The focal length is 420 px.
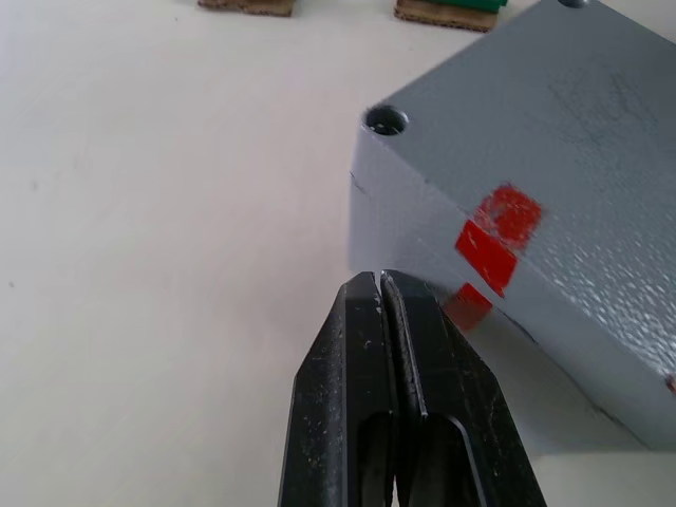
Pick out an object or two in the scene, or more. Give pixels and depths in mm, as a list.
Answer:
- lid (549, 117): 81 mm

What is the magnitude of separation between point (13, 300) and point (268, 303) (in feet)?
0.250

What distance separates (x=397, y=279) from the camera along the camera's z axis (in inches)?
3.40

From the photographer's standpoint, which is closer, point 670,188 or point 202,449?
point 670,188

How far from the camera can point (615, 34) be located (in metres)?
0.093

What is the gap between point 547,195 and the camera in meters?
0.072

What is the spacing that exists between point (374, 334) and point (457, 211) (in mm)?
25

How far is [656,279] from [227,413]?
0.098m

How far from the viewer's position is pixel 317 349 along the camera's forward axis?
6.9 cm

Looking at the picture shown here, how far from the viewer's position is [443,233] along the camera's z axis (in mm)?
77

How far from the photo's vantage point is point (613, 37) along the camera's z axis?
0.304 feet

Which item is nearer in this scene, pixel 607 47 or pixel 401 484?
pixel 401 484

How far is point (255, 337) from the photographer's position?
116mm

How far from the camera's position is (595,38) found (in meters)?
0.092

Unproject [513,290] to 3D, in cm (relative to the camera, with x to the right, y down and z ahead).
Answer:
(3.0, 0.7, 7.2)

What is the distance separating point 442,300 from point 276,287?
5.4 centimetres

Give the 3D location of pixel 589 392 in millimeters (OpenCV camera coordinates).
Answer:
(44, 25, 72)

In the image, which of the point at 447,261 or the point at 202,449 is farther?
the point at 202,449
